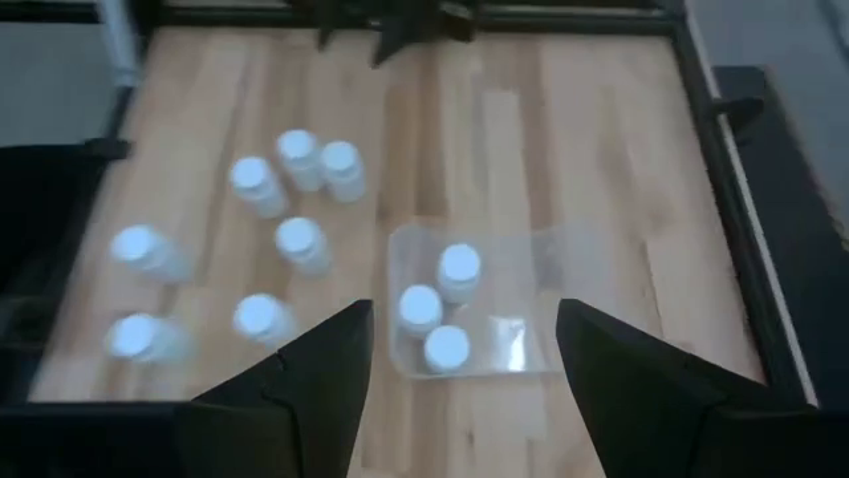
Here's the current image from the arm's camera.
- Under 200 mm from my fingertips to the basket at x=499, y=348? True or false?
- false
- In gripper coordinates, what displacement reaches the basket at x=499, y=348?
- 65 mm to the right, 199 mm down, 279 mm forward
